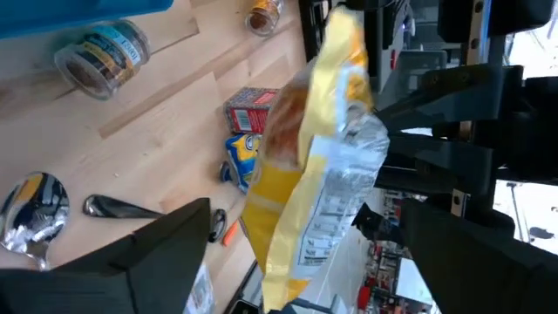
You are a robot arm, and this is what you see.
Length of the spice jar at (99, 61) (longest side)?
I'd say 63 mm.
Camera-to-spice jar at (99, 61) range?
It's 191 mm away.
